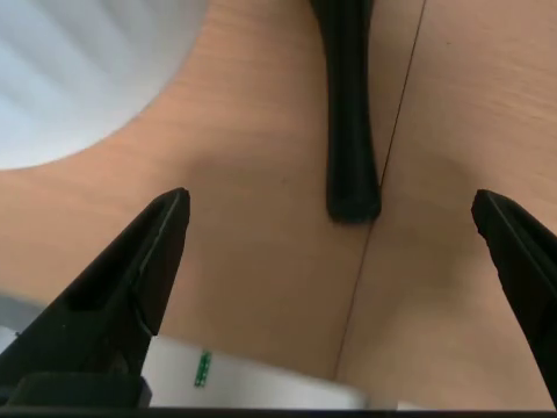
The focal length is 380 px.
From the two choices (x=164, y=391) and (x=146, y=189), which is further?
(x=164, y=391)

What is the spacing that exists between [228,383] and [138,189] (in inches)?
18.17

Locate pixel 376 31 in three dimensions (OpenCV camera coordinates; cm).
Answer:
(4.2, -7.6, 16.1)

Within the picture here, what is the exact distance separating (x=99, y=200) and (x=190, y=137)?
1.72 inches

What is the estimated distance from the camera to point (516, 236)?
100mm

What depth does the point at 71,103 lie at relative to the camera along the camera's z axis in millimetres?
163

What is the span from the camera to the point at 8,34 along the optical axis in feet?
0.432

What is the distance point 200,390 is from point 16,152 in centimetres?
47.2

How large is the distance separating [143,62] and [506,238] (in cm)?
15.7

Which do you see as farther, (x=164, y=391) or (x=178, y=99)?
(x=164, y=391)

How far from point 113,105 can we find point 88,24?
0.108ft

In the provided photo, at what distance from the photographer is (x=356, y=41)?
0.518 feet

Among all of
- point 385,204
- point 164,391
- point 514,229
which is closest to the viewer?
point 514,229

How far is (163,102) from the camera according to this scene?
16.1 centimetres

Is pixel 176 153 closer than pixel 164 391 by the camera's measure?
Yes

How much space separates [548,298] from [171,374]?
1.822ft

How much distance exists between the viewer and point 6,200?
0.158 metres

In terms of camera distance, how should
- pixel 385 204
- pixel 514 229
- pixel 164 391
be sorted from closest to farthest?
1. pixel 514 229
2. pixel 385 204
3. pixel 164 391

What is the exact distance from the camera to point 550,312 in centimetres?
8.4

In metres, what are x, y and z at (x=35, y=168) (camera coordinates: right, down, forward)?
(-0.100, -0.017, 0.163)

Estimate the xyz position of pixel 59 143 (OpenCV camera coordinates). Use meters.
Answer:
(-0.093, -0.028, 0.168)

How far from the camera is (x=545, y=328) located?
0.086 m

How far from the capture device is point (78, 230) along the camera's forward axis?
155mm
